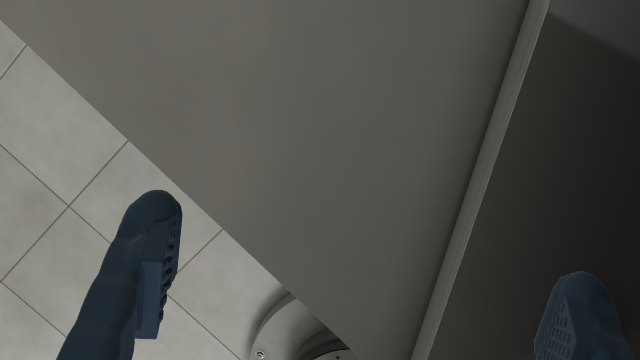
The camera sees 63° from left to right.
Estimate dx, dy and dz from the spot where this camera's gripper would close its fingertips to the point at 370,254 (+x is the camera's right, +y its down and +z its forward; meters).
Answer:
(0.029, 0.031, 0.260)

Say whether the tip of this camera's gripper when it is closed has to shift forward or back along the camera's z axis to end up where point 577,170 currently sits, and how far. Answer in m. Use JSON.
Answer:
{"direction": "forward", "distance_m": 0.055}

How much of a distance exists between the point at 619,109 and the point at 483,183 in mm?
154

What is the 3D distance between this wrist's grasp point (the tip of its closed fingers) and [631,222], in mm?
96

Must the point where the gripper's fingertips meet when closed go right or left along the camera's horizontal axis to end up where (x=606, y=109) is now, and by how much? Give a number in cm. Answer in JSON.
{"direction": "right", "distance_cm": 10.6}

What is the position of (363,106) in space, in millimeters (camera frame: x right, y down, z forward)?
(33, -57, 399)

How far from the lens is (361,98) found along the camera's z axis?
398 mm

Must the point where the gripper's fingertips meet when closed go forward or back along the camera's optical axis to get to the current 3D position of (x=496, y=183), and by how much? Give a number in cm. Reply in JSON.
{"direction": "forward", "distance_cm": 15.9}

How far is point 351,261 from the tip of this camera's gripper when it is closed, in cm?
26.6

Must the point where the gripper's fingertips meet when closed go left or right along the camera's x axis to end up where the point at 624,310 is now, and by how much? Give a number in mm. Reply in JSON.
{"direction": "right", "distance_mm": 87}

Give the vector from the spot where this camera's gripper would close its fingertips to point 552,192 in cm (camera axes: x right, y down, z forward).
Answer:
(9.8, -2.5, 7.4)

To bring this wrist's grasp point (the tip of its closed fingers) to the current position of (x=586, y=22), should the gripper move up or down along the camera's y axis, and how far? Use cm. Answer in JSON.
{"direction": "up", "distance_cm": 10.9}

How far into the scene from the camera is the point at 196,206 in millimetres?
1236

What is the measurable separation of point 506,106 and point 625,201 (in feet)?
0.61

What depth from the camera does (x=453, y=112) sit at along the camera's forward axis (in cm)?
39.5

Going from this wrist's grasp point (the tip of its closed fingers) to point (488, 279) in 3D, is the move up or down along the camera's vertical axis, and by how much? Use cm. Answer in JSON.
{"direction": "down", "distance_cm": 2.8}

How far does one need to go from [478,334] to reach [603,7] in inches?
7.22

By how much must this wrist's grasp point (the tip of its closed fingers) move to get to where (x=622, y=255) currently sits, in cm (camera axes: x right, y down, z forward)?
(9.2, -0.5, 0.7)

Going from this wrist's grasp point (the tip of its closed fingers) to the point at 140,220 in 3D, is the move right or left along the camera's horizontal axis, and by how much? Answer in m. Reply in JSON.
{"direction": "left", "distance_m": 0.067}

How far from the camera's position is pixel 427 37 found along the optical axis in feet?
1.25
